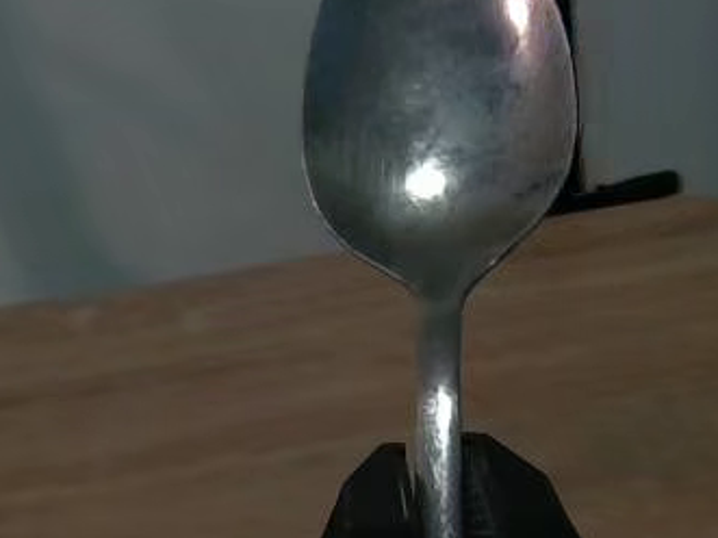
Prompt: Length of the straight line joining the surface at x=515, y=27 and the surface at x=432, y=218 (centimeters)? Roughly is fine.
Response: 3 centimetres

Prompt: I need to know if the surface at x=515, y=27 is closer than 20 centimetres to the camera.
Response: Yep

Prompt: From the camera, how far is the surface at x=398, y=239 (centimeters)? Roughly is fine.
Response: 12 centimetres

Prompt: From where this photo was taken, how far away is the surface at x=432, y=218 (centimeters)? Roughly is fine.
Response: 12 centimetres

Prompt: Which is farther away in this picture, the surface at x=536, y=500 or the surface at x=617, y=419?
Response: The surface at x=617, y=419

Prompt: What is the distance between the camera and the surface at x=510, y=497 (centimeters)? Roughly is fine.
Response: 9 centimetres

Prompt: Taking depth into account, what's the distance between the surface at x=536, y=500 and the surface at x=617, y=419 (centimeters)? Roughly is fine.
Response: 25 centimetres

